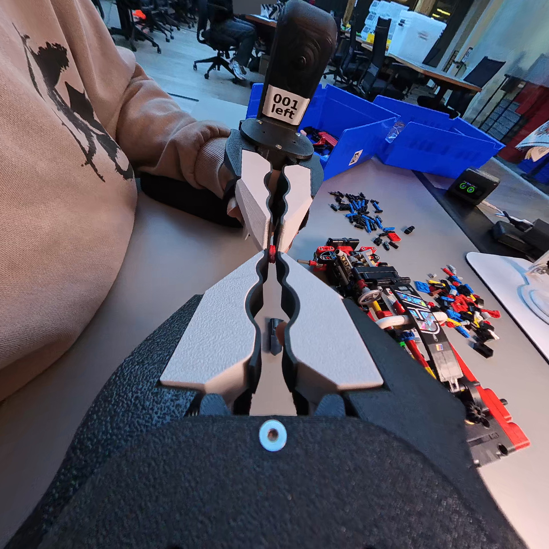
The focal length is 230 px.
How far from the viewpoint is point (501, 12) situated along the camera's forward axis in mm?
3831

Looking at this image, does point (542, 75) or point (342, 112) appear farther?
point (542, 75)

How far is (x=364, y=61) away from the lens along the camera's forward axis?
3.523m

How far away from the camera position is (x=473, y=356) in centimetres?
26.5

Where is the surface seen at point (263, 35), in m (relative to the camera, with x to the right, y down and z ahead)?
(-0.136, -2.952, 2.843)

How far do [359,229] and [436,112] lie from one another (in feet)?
2.006

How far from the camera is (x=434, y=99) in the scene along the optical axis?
9.121 ft

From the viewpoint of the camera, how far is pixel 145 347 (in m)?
0.073

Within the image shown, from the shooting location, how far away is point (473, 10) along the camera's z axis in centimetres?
434.9

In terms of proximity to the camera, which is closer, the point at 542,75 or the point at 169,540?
the point at 169,540

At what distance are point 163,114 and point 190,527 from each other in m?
0.370

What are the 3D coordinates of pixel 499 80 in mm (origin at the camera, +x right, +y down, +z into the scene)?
(3758, -3242, 3854)

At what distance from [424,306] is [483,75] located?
436.2cm

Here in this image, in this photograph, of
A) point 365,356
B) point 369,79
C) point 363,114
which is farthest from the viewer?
point 369,79

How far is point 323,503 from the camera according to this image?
4.1 cm

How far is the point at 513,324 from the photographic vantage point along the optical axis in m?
0.313

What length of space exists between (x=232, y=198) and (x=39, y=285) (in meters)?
0.150

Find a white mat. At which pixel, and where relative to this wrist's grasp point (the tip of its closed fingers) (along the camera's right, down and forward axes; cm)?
(511, 291), offset (36.4, 4.0, 20.1)
